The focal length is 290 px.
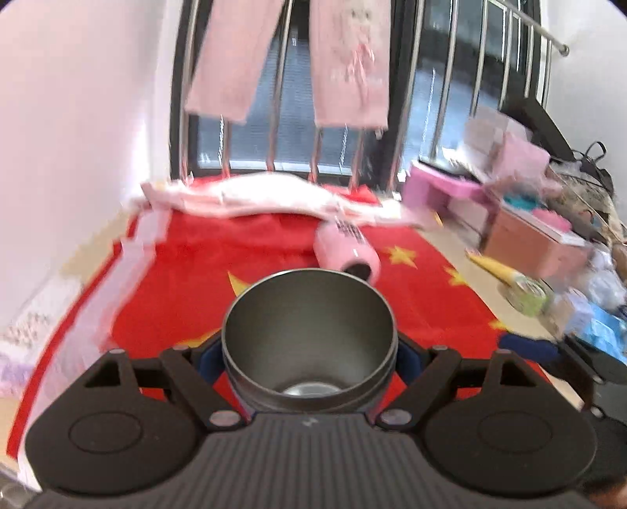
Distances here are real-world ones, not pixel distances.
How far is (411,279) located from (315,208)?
29.7cm

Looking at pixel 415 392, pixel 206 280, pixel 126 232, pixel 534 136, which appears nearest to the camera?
pixel 415 392

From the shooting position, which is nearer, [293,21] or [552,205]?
[552,205]

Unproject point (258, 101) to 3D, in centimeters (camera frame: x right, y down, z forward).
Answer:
(-15.7, -47.0, 75.3)

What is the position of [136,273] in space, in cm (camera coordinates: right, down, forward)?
(-27.7, 1.7, 40.2)

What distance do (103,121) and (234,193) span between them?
1.234ft

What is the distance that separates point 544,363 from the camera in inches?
6.53

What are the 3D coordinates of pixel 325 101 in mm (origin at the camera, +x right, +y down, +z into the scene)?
(36, -414, 673)

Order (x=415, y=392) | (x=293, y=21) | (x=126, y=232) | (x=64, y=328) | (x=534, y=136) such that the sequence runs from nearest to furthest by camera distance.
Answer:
(x=415, y=392) → (x=64, y=328) → (x=126, y=232) → (x=293, y=21) → (x=534, y=136)

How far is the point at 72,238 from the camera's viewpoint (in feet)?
1.38

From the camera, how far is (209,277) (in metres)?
0.42

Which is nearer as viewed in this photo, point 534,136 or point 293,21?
point 293,21

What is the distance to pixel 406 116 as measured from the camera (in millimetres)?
808

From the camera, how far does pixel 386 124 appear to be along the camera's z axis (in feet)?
2.45

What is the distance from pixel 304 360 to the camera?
169mm

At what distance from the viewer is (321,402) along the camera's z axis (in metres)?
0.10

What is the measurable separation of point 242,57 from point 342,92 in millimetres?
271

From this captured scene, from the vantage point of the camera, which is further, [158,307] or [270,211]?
[270,211]

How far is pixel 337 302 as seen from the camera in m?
0.16

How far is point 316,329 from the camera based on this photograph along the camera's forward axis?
0.16m

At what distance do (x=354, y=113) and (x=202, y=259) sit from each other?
53.5 centimetres

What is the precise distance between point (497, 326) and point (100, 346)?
1.760 feet

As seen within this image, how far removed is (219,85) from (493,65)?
3.214 ft
